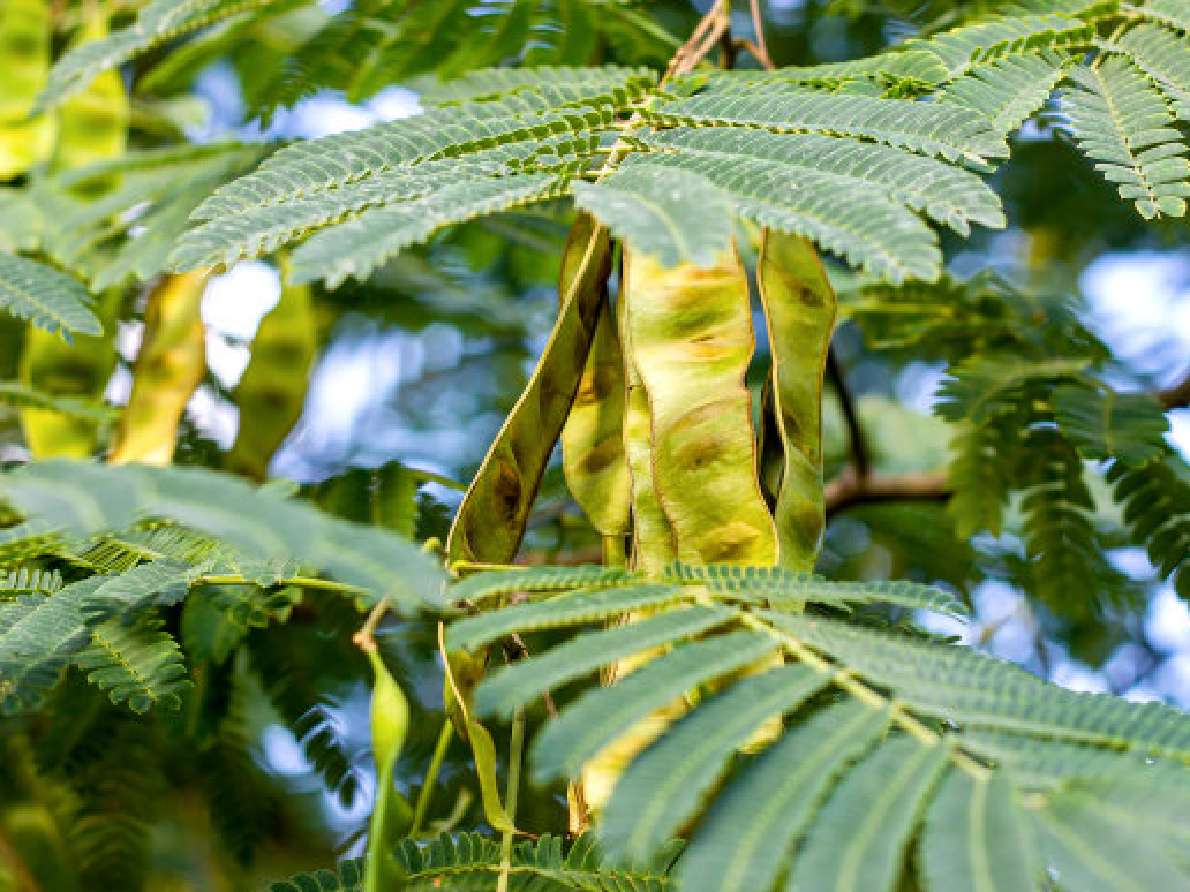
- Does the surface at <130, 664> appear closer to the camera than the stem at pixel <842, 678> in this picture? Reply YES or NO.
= NO
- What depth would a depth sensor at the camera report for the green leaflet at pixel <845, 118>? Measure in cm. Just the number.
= 45.8
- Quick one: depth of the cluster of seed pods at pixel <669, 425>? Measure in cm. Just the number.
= 44.6
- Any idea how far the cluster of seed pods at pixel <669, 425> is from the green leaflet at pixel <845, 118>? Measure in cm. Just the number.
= 8.6
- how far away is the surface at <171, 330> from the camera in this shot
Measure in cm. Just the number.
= 66.9
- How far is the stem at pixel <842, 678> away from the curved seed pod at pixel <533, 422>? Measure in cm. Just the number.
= 13.4
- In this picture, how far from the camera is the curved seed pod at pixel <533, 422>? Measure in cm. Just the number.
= 47.0
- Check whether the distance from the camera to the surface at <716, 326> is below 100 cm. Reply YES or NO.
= YES
